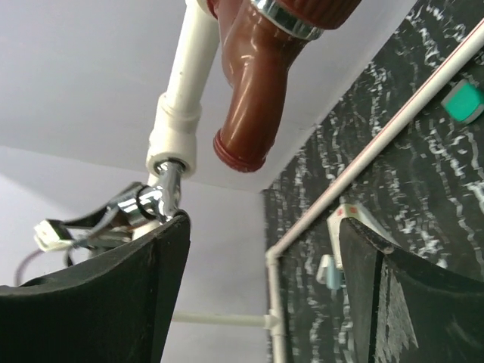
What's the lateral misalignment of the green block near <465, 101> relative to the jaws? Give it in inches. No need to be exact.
Right: 10 in
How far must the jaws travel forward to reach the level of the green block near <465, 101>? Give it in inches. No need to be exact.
11 in
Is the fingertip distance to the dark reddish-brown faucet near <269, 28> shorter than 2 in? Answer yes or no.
No
